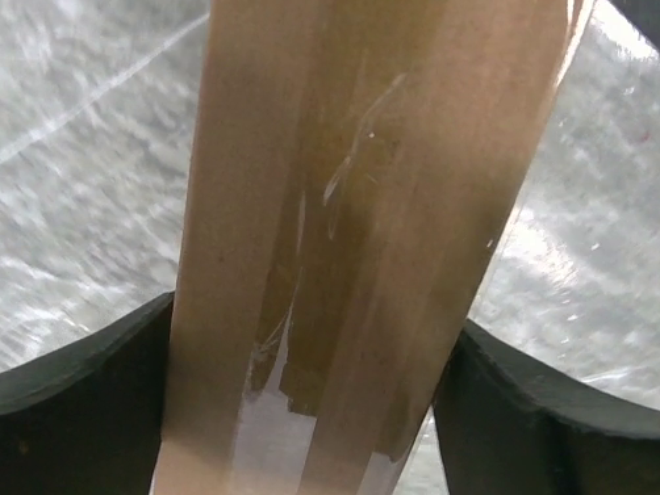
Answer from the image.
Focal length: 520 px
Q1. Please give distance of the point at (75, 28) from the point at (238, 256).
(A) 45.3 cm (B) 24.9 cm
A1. B

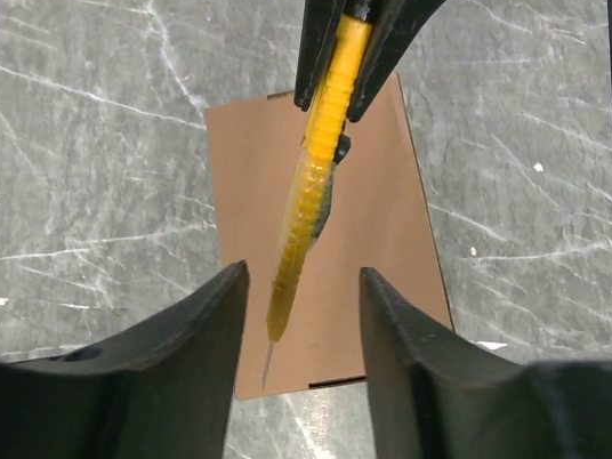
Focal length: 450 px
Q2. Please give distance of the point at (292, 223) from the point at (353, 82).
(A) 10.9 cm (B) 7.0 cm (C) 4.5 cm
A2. C

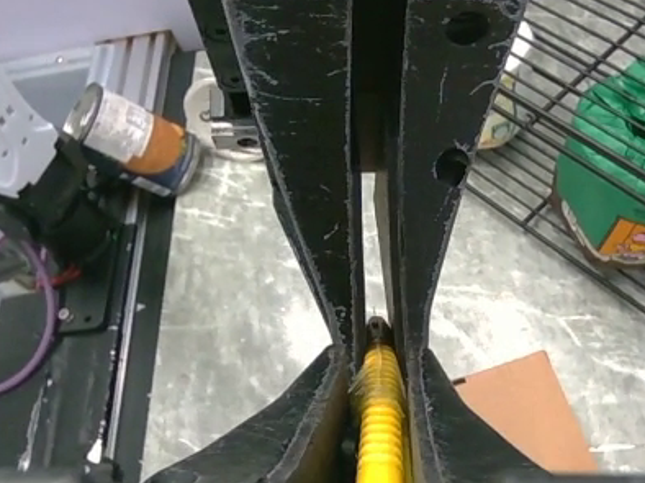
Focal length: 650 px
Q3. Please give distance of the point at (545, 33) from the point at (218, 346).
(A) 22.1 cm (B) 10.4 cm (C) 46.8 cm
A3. C

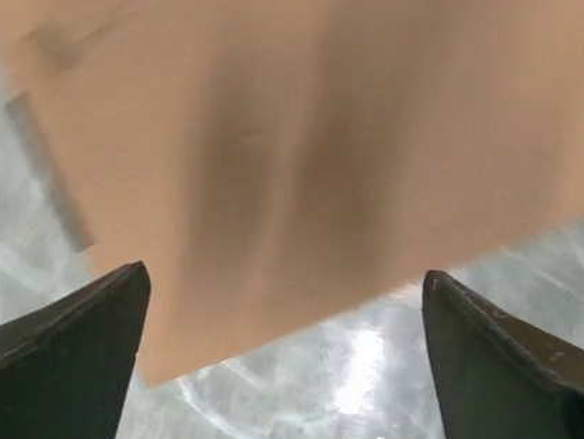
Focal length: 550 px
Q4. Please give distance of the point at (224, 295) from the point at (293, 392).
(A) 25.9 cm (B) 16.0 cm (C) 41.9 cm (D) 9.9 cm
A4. D

